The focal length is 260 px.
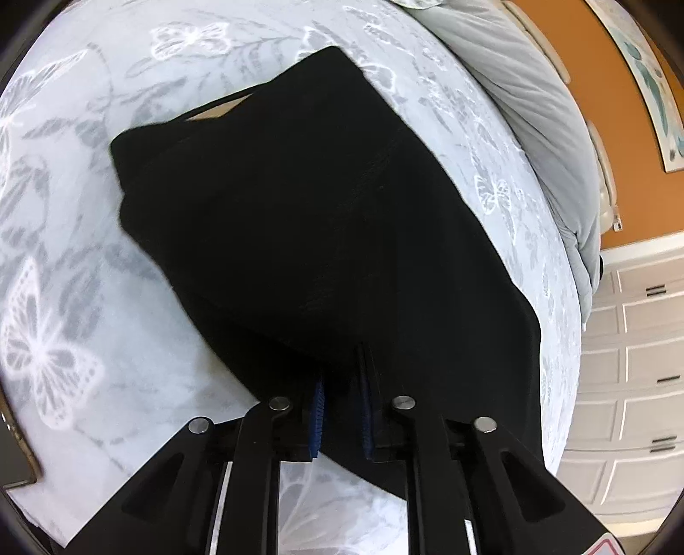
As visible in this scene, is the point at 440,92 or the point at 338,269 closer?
the point at 338,269

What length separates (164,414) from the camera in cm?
8.4

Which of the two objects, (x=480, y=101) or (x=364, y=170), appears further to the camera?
(x=480, y=101)

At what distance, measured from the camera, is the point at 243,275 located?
11.2 cm

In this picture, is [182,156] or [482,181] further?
[482,181]

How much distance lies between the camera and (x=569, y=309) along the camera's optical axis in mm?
664

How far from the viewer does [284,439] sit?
0.211 ft

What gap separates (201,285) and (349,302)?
0.07 meters

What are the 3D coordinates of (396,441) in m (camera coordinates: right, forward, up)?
(0.015, 0.064, -0.043)

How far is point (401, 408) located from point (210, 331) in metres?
0.08

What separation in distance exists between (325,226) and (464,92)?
0.50 meters

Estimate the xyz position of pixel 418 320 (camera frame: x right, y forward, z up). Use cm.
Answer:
(4.9, 16.8, -2.2)

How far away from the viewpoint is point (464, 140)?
29.7 cm

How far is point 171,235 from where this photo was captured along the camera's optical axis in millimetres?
95

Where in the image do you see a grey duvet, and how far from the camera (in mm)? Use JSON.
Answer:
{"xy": [535, 107], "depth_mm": 457}

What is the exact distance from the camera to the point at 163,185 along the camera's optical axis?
9.2cm

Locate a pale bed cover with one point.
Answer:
[85,299]

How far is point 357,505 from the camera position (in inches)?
5.00

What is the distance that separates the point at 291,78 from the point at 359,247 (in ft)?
0.40
